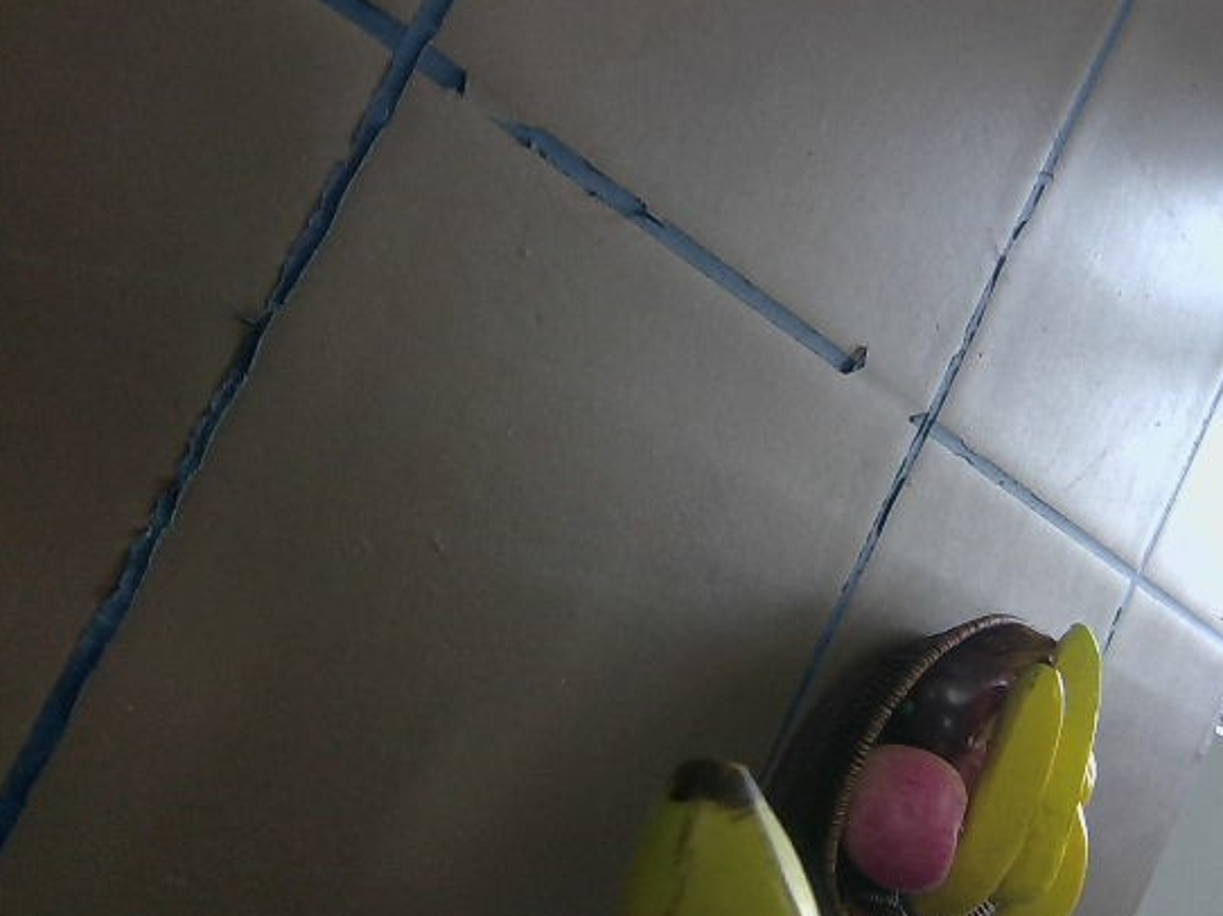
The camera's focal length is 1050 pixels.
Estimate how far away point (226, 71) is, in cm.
33.0
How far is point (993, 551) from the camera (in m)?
0.736
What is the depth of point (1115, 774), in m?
1.014
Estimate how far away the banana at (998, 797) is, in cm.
63.6
